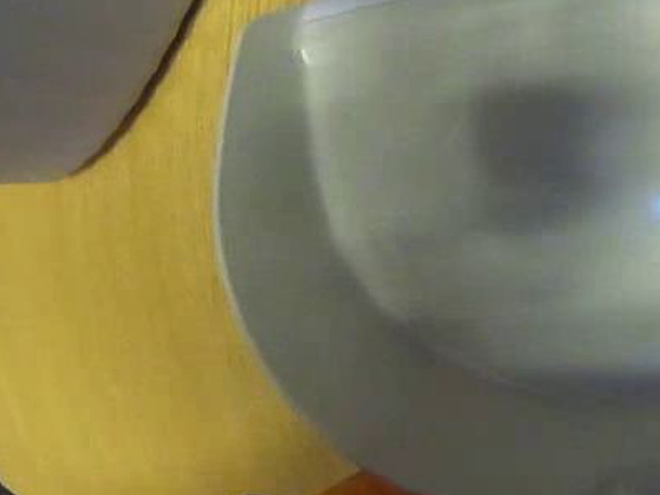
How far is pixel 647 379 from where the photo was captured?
0.119 metres

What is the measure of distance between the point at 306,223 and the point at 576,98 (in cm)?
8.7

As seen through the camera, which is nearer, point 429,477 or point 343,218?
point 429,477

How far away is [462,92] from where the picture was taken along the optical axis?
5.54 inches

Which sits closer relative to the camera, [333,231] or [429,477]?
[429,477]

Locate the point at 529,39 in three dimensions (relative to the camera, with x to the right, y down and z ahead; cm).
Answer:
(5.0, -6.6, 12.9)

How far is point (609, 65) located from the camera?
120 mm

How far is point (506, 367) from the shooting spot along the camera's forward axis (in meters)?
0.140

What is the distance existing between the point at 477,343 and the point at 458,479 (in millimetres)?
49

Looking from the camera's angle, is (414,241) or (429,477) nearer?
(429,477)

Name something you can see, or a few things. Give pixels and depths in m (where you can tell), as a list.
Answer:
- dustpan (605, 190): 0.124 m
- worktop (57, 341)

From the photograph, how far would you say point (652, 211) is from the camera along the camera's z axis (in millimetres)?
118

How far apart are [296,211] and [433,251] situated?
0.043 metres

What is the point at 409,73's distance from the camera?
0.148 meters

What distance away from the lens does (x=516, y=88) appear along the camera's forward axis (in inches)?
5.25

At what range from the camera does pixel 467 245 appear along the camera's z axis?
0.144 meters

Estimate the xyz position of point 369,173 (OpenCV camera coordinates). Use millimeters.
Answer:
(11, -24, 156)

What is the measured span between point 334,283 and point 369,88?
0.064 m
